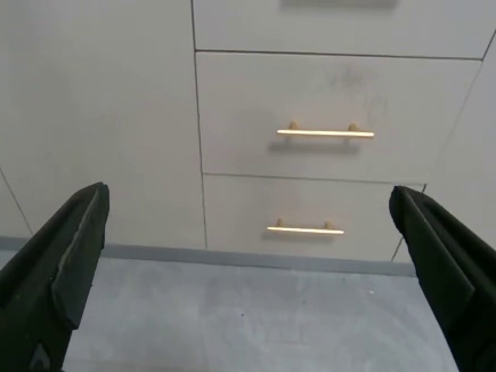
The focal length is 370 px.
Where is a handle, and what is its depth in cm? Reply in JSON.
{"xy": [355, 132], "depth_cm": 60.1}
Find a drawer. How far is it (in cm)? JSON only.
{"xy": [398, 96], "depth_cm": 56.4}
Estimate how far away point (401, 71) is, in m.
0.537
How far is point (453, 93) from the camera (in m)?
0.555
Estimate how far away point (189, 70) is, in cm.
55.4
